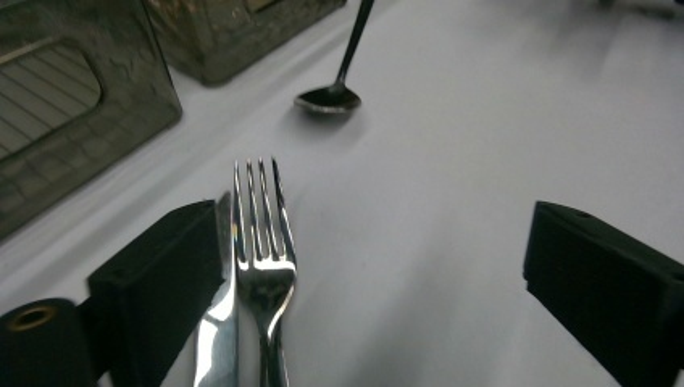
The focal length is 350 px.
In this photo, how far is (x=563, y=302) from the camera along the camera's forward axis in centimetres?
7.7

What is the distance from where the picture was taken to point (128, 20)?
0.461ft

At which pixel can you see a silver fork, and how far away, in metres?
[263, 242], 0.147 metres

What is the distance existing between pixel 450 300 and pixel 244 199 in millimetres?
99

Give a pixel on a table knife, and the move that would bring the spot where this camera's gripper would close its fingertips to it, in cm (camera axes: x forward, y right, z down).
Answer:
(216, 331), offset (0.8, -5.3, 4.1)

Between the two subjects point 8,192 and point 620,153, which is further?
point 620,153

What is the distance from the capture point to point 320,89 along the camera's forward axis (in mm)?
203

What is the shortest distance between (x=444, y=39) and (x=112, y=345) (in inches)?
10.66

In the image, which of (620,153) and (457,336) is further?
(620,153)

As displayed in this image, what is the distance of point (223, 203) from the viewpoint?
15.7 centimetres

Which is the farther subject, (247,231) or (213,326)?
(247,231)

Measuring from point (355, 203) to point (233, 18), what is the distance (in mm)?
122

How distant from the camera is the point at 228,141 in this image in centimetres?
18.2

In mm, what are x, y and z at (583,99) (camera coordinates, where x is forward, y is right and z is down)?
(226, 157, -62)

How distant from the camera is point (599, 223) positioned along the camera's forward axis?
7.6 centimetres

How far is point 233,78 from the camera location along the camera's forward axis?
213 mm

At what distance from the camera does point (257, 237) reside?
0.488 feet

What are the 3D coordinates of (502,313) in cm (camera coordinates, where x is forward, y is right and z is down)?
(13.7, 6.3, 4.7)
